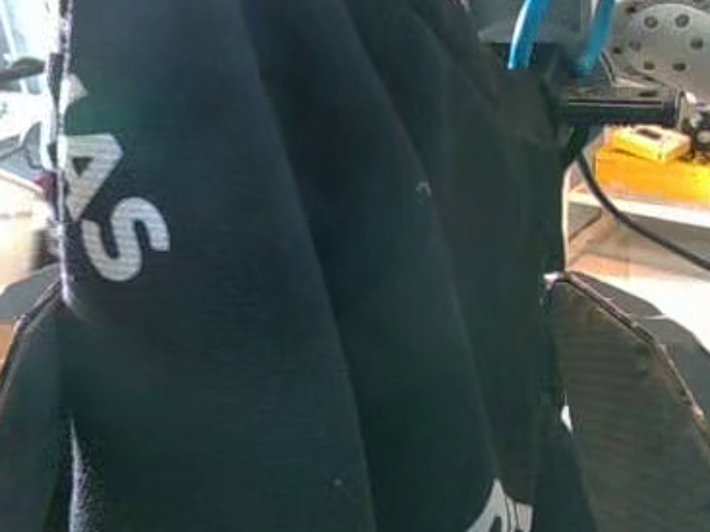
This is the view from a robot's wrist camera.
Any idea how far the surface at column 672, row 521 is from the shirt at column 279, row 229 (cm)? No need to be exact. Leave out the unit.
5
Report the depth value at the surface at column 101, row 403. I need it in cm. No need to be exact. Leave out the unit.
9
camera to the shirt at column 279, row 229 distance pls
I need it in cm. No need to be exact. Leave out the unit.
9
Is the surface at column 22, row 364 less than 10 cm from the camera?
Yes
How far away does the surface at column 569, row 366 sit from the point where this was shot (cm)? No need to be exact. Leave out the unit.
11
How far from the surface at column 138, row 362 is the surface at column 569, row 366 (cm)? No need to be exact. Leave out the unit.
5
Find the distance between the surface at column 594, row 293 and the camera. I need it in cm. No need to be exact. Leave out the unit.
10
